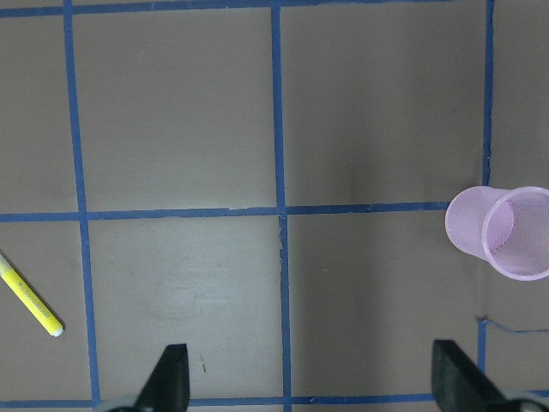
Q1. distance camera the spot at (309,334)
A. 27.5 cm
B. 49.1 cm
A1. B

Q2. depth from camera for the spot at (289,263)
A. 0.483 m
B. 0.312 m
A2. A

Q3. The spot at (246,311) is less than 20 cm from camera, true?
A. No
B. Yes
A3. A

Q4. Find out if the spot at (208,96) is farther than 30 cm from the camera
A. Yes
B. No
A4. A

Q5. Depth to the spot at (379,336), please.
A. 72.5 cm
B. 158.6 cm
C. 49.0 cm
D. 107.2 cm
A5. C

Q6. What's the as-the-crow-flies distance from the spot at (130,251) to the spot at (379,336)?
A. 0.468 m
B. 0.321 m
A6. B

